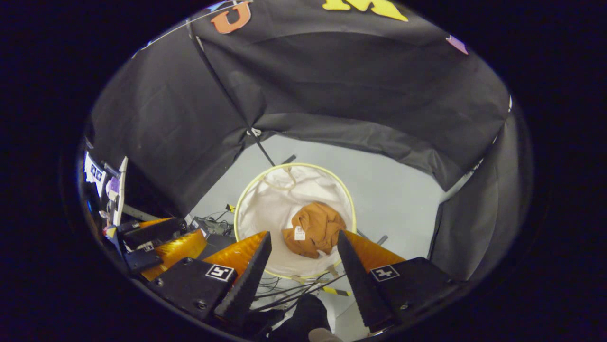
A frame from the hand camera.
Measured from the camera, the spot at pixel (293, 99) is 0.85 meters away.
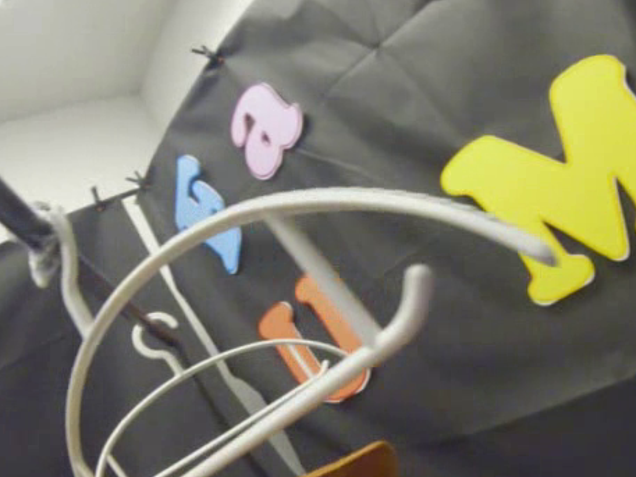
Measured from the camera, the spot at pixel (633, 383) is 0.48 meters away.
